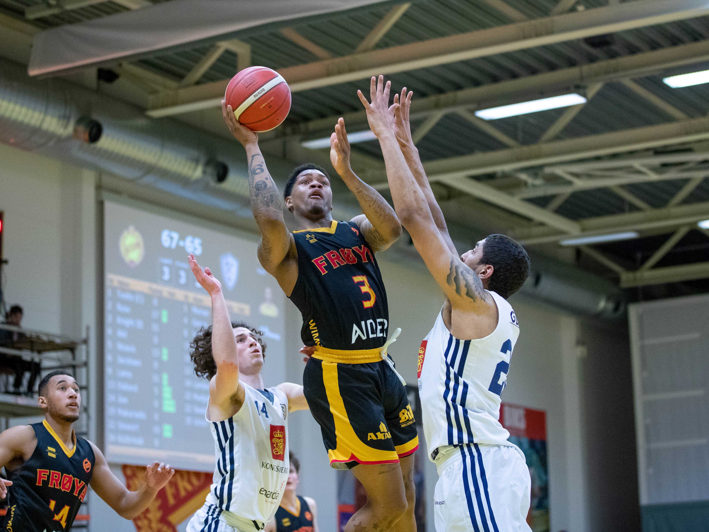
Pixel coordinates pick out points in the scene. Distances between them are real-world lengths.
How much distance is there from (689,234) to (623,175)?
20.9 feet

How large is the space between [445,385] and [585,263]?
1971 centimetres

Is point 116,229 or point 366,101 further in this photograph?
point 116,229

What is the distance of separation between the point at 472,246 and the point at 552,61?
15.8 feet

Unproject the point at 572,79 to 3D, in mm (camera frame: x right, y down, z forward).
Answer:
(2913, -2490, 13859)

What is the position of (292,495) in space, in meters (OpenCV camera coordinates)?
(-0.53, 1.97, 8.90)

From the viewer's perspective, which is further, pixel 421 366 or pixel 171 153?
pixel 171 153

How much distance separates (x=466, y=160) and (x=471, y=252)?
11495 mm

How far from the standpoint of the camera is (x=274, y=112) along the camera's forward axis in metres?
5.62

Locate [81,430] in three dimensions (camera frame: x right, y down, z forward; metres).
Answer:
(-3.35, 2.01, 12.62)

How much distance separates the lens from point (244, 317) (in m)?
15.1

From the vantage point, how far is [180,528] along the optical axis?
14314mm

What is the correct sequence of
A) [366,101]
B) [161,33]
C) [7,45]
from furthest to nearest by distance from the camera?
[7,45] → [161,33] → [366,101]

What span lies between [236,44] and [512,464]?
32.1ft

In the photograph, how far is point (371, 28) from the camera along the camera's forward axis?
1332 centimetres

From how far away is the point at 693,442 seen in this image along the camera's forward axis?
68.2 ft

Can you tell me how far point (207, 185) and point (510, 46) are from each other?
4.60 metres

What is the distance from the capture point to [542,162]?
1570 cm

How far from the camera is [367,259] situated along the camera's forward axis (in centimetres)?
548

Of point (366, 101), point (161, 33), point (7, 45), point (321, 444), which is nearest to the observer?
point (366, 101)

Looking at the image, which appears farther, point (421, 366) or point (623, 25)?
point (623, 25)

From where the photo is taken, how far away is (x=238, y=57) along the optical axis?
13365 millimetres

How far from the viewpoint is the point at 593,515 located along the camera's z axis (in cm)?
2254
